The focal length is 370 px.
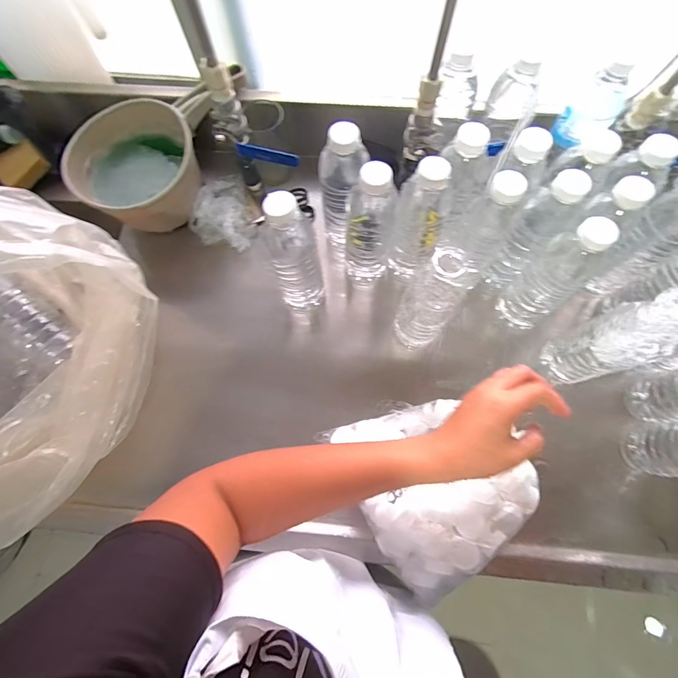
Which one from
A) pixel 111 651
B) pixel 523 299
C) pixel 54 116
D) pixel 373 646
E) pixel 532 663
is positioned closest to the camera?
pixel 111 651

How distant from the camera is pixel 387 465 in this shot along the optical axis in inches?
13.42

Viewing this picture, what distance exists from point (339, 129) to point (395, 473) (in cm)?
34.9

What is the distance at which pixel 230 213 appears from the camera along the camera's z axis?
57.3 cm

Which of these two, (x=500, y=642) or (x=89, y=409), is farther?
(x=500, y=642)

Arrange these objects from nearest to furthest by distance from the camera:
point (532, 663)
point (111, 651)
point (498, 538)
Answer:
point (111, 651), point (498, 538), point (532, 663)

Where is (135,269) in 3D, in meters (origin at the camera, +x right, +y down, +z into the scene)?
(-0.214, -0.072, 0.392)

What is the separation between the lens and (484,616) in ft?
4.93

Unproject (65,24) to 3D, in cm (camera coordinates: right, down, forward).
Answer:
(-39.5, -45.5, 54.0)

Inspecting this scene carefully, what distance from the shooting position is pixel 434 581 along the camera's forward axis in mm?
403

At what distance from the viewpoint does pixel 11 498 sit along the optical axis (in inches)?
16.43

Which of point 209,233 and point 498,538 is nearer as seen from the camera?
point 498,538

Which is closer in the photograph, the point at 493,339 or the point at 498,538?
the point at 498,538

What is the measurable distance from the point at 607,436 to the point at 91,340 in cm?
65.0

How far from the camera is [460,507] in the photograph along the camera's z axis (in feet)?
1.35

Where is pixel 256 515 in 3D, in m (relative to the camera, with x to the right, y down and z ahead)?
(-0.072, 0.154, 0.326)

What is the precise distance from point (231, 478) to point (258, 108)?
0.51m

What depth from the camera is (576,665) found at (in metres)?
1.22

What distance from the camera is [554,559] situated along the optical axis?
1.467ft

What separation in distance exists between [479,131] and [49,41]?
0.63m

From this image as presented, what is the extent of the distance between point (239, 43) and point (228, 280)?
363 mm

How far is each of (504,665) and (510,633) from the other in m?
0.09

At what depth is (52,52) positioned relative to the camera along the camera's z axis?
1.847 ft
